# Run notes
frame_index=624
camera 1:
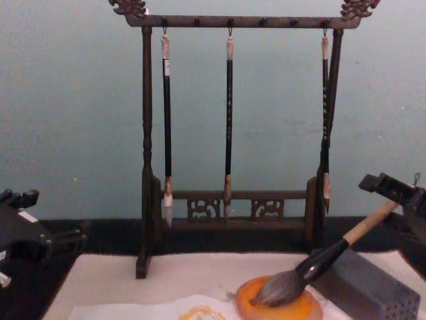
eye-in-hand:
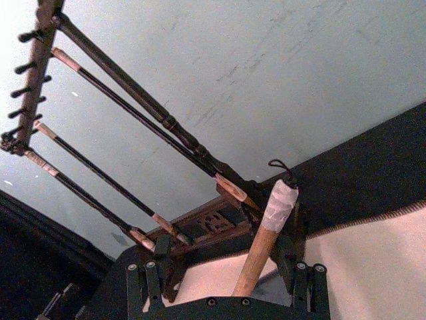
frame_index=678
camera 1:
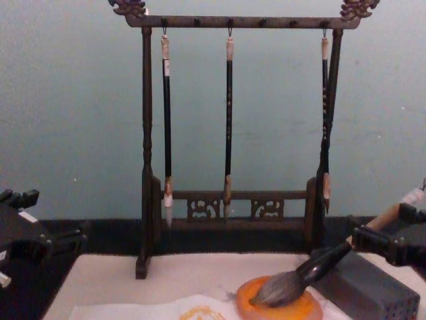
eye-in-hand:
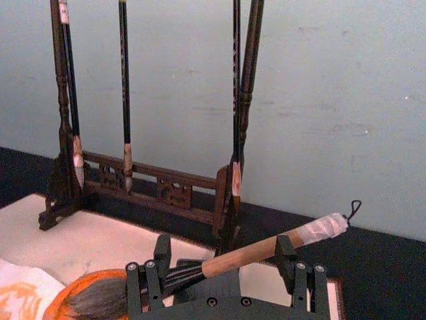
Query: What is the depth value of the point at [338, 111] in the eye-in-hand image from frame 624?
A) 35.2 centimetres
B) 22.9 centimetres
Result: A
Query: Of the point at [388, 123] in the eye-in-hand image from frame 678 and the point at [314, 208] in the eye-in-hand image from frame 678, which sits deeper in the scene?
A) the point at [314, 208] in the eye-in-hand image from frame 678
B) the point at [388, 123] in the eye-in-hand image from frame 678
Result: A
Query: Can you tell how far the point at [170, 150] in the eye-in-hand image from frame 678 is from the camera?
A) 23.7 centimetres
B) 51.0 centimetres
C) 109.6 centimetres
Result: B
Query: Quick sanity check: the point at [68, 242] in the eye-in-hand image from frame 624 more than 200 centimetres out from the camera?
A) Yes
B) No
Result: B
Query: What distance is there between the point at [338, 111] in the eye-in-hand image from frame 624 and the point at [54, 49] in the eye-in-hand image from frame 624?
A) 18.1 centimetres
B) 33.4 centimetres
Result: B
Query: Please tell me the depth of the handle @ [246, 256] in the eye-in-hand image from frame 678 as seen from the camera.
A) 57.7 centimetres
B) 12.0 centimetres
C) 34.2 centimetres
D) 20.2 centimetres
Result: D
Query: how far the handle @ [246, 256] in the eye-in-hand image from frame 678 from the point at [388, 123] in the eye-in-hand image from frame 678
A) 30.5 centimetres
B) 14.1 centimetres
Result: A
